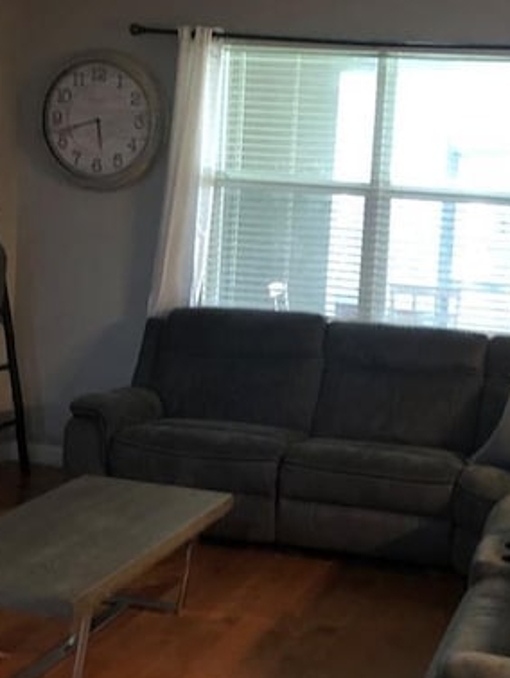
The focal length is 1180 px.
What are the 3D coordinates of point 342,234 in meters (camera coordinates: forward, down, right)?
(5.68, -0.51, 0.42)

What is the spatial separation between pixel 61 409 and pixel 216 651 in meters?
2.56

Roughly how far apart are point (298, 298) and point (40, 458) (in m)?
1.65

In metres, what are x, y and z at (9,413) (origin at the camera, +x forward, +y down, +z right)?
(6.20, 0.38, -1.25)

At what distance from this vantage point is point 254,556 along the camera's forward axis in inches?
197

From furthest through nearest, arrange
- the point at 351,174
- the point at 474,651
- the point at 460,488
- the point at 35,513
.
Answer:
1. the point at 351,174
2. the point at 460,488
3. the point at 35,513
4. the point at 474,651

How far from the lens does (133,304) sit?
6.09 meters

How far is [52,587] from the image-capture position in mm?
3282

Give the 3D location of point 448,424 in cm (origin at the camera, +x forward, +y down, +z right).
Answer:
(518, 38, 85)

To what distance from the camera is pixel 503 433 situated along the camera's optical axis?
15.8 ft

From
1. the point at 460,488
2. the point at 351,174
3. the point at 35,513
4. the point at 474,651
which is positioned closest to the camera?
the point at 474,651

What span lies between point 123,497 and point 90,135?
2.43 m

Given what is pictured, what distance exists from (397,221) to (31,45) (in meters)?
2.10

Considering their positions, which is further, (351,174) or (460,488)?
(351,174)

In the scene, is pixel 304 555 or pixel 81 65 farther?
pixel 81 65

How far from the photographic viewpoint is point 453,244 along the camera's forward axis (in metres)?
5.49

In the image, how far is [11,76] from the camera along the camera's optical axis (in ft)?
19.8

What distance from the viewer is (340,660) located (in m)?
3.94

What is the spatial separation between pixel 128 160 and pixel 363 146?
3.93 feet

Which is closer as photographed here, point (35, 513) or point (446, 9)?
point (35, 513)

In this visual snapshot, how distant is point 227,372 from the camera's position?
216 inches

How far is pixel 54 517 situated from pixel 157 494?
0.46 meters

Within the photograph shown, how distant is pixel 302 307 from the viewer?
577 centimetres
